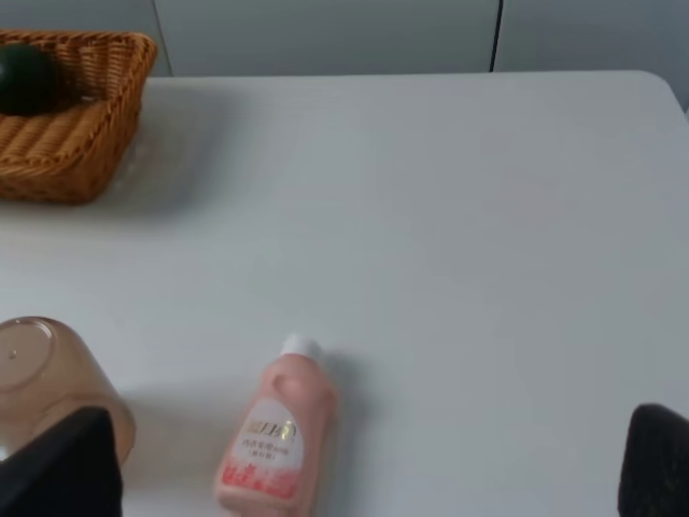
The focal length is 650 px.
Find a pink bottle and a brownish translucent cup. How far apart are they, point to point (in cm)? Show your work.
Pink bottle: at (266, 478), depth ≈ 33.1 cm
Brownish translucent cup: at (51, 376), depth ≈ 31.2 cm
Offset across the image ≈ 11.3 cm
Depth offset = 33.1 − 31.2 = 1.9 cm
Distance = √(offset across the image² + depth offset²) = √(11.3² + 1.9²) = 11.5 cm
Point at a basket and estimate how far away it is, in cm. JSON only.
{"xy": [60, 156], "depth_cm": 48.0}
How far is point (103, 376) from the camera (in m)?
0.37
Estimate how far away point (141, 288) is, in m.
0.48
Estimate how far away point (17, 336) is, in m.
0.32
